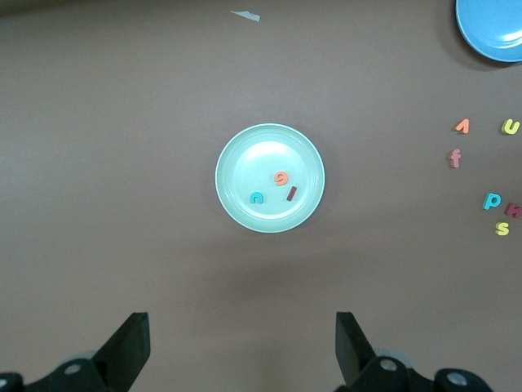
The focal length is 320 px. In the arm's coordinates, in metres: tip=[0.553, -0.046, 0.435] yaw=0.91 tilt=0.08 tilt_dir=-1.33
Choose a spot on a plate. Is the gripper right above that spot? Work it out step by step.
Plate: at (269, 169)
Spot straight below the gripper: (269, 198)
Offset right in the picture ≈ 0.001 m
Offset up in the picture ≈ 0.053 m
Picture right, in the arm's axes = (cos(yaw), sin(yaw)) = (cos(0.91), sin(0.91)) = (0.614, 0.790)
Picture up, in the arm's axes = (-sin(yaw), cos(yaw)) = (-0.790, 0.614)
Move = offset right * picture right + offset up * picture up = 0.001 * (0.614, 0.790) + 0.053 * (-0.790, 0.614) = (-0.041, 0.033) m
Target = tip + move = (0.553, -0.046) + (-0.041, 0.033) = (0.512, -0.013) m
Distance to move = sqrt((-0.041)^2 + 0.033^2) = 0.053 m
Lined up (within 0.02 m)? 0.053 >= 0.02, so no
